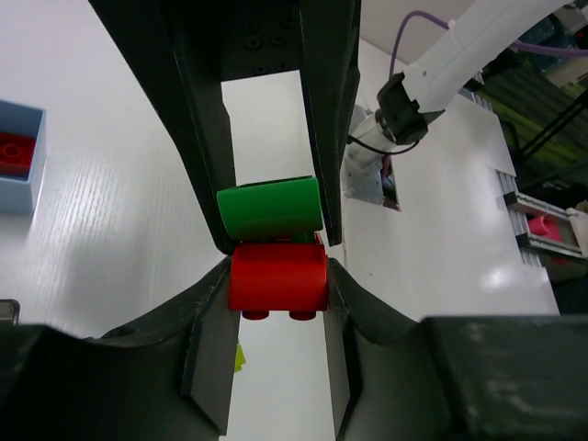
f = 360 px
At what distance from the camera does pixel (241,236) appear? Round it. 5 inches.
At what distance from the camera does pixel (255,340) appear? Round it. 16 inches.
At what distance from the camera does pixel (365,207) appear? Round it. 23 inches.
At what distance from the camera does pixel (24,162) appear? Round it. 13 inches.
